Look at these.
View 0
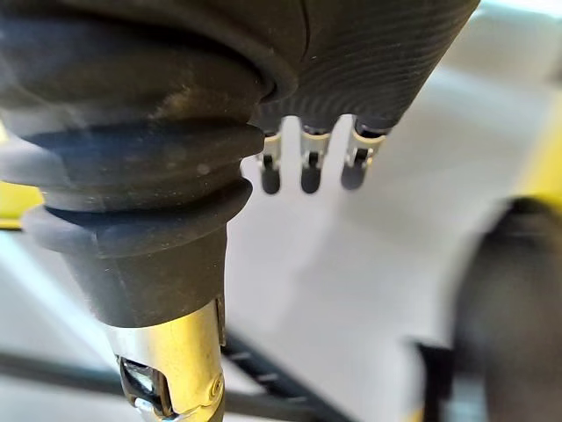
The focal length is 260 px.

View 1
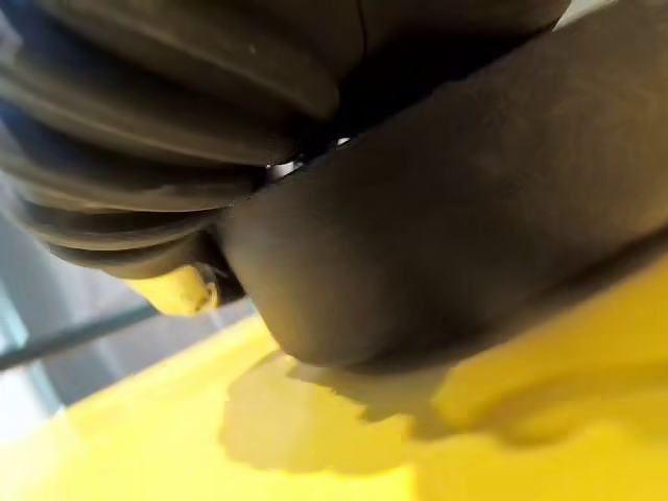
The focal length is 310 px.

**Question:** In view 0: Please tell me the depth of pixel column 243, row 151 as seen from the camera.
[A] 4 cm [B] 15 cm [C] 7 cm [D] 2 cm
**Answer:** [C]

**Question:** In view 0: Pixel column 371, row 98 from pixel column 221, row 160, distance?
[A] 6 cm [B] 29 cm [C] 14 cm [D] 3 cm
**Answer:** [A]

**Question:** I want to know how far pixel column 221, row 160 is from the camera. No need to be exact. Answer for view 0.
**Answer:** 7 cm.

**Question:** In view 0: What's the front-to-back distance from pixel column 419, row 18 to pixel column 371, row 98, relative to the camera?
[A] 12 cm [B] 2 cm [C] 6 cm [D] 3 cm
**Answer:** [D]

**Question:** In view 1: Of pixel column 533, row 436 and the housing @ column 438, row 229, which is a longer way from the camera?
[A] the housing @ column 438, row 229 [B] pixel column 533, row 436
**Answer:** [A]

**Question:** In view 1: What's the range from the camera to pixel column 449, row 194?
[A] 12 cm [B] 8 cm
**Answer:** [B]

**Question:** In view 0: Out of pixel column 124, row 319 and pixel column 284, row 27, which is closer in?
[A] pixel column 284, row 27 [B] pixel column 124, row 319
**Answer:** [A]

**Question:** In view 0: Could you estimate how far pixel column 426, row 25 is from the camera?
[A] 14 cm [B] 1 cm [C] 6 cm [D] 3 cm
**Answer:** [C]

